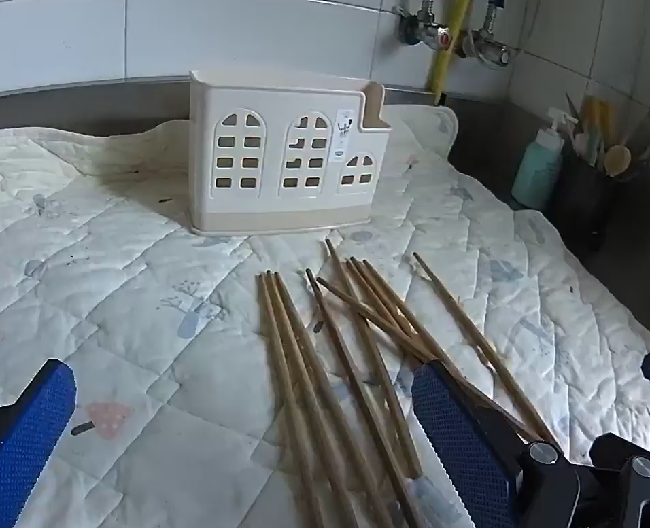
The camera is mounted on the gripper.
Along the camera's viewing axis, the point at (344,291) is 0.35 meters out.
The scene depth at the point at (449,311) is 0.35 meters.
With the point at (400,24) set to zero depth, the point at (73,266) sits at -0.22 meters.
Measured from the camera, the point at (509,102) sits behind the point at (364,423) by 0.45 meters.
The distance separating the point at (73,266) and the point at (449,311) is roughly 0.32 meters.
